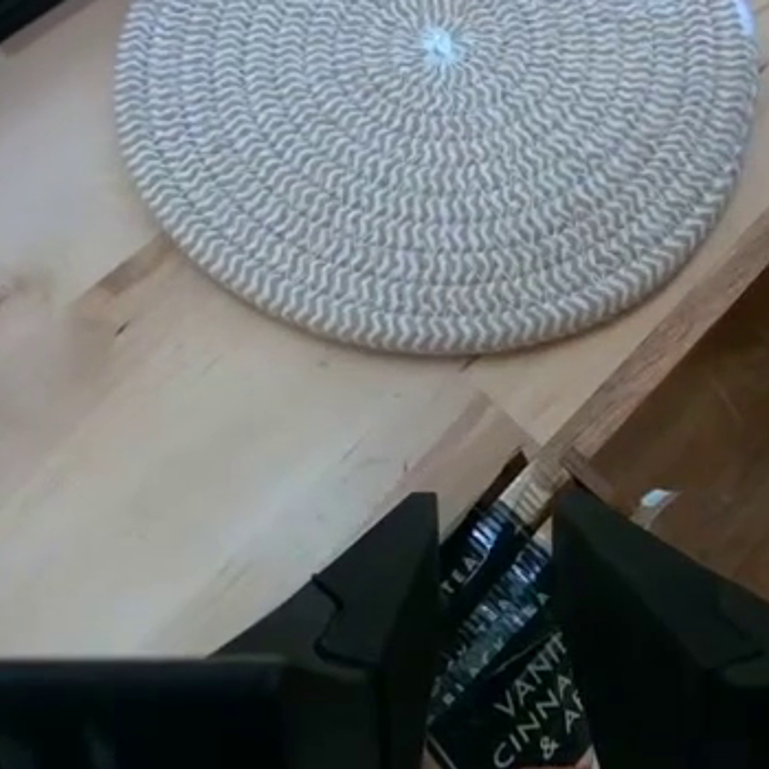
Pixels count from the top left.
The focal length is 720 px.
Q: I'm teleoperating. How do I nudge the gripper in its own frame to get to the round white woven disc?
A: 10mm to the left, 49mm up and 120mm forward
